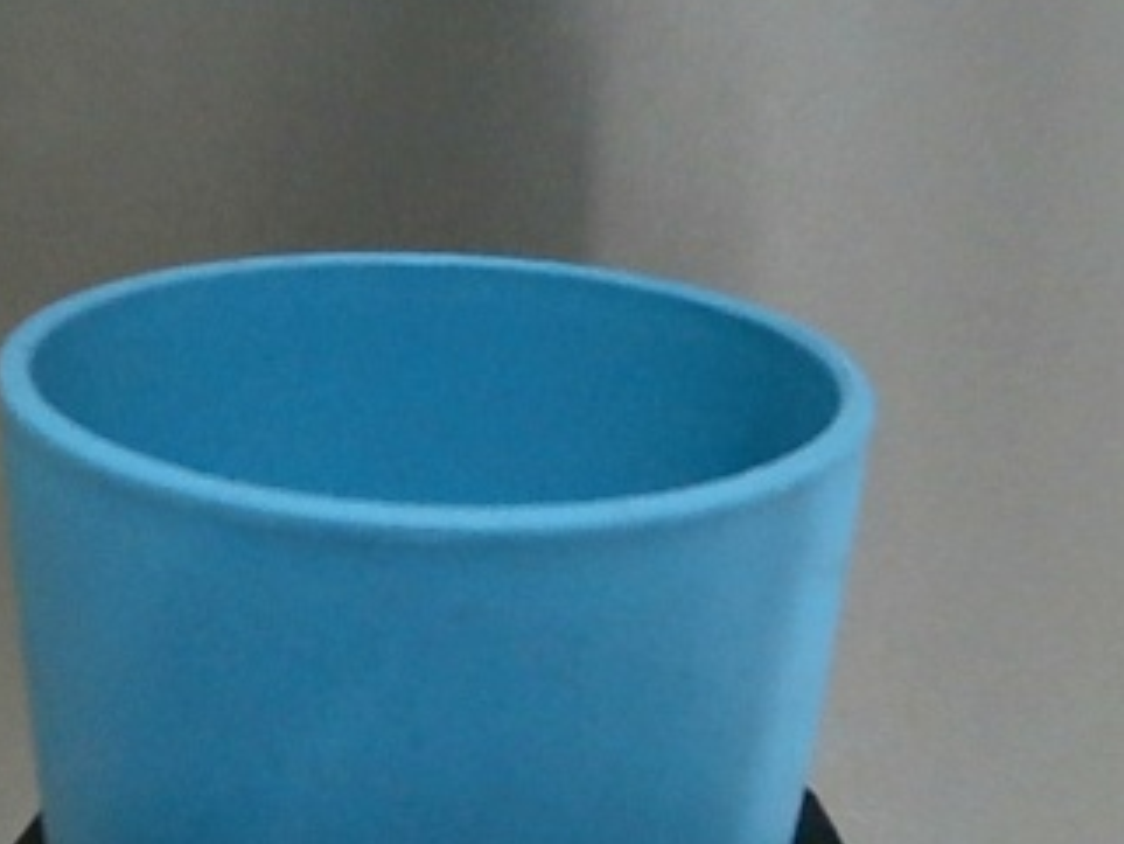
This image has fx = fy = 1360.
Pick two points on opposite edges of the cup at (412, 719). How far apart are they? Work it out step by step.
Physical size ≈ 7.0 cm
Opposite edges: (33, 719), (817, 719)
Size in pixels = 817 − 33 = 784 px
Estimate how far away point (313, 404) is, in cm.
15.6
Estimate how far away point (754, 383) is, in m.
0.15
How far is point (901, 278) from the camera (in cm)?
23.3
